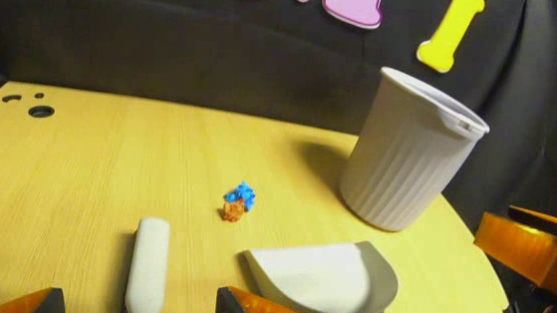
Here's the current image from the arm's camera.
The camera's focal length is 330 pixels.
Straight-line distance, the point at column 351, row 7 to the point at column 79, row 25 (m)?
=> In the real scene, the point at column 351, row 7 and the point at column 79, row 25 are separated by 0.496 m, point to point.
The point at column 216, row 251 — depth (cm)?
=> The camera is separated from the point at column 216, row 251 by 34.8 cm.
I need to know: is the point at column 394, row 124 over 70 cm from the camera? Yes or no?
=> No.
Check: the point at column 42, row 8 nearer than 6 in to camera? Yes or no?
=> No.
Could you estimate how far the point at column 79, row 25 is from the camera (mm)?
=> The point at column 79, row 25 lies at roughly 415 mm from the camera.
